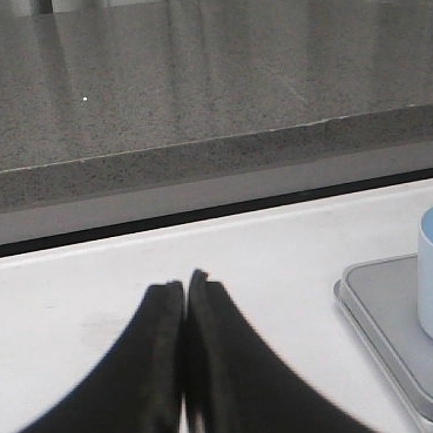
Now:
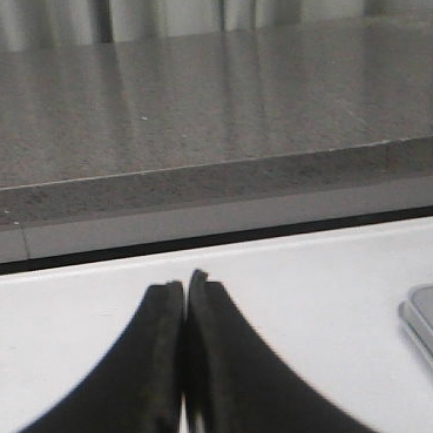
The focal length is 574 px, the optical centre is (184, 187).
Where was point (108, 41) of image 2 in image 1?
[47, 12]
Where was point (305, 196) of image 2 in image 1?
[247, 176]
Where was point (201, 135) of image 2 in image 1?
[141, 117]
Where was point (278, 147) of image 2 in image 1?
[219, 128]
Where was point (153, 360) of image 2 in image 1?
on the gripper
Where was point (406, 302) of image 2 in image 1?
[341, 281]
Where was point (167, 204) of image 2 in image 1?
[108, 190]
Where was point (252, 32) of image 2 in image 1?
[197, 1]
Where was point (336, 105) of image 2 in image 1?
[277, 81]
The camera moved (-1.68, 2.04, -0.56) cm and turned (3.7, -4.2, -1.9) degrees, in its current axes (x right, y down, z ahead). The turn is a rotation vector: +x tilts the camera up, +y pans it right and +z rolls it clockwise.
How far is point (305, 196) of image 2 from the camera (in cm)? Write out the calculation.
Match in image 1: (247, 176)
Lens distortion: small
Without the rotation = (247, 176) rotated by (-3.7, 4.2, 1.9) degrees = (290, 216)
Shift in y = 216 - 196 = 20 px
Pixels from centre = 216 - 187 = 29 px
Depth = (focal length * move down - pixels from centre * move ahead) / shift = (574 * 2.04 - 29 * (-0.56)) / 20 = (1170.96 - (-16.24)) / 20 = 1187.2 / 20 = 59.4 cm
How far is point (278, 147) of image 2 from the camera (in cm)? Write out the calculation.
Match in image 1: (219, 128)
Lens distortion: small
Without the rotation = (219, 128) rotated by (-3.7, 4.2, 1.9) degrees = (263, 167)
Shift in y = 167 - 147 = 20 px
Pixels from centre = 167 - 187 = -20 px
Depth = (focal length * move down - pixels from centre * move ahead) / shift = (574 * 2.04 - (-20) * (-0.56)) / 20 = (1170.96 - 11.2) / 20 = 1159.76 / 20 = 58.0 cm
